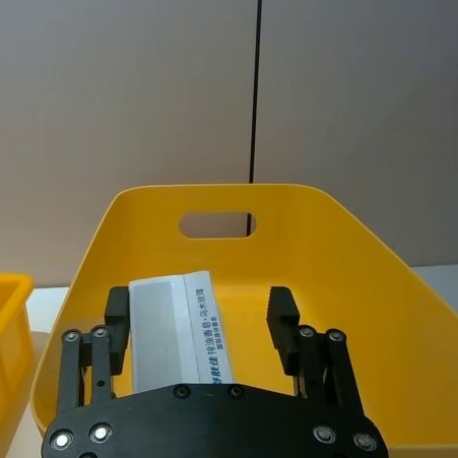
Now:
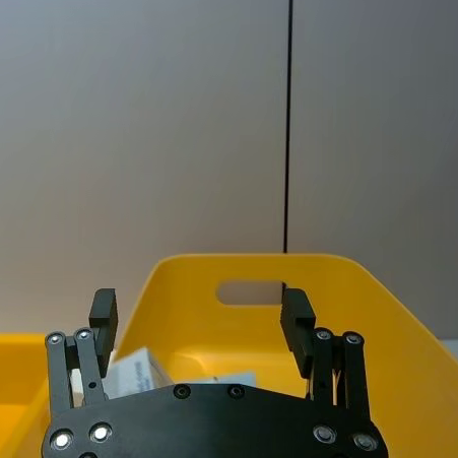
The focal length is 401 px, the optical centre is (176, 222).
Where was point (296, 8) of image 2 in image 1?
out of view
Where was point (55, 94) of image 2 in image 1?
out of view
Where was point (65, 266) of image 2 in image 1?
[15, 200]
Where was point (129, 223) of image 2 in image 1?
[85, 152]
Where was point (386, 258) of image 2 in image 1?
[352, 188]
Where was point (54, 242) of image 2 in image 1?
[1, 173]
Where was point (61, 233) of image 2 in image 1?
[8, 163]
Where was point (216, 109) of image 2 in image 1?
[180, 20]
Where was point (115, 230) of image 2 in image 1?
[69, 159]
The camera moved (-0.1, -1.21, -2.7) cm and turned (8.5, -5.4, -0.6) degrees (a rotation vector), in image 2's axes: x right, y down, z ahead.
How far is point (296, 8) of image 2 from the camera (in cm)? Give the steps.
Same point in image 1: out of view, so can't triangulate
Depth by eye ≈ 38.0 cm
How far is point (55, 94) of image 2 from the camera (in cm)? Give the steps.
Same point in image 1: out of view, so can't triangulate
Depth by eye ≈ 40.5 cm
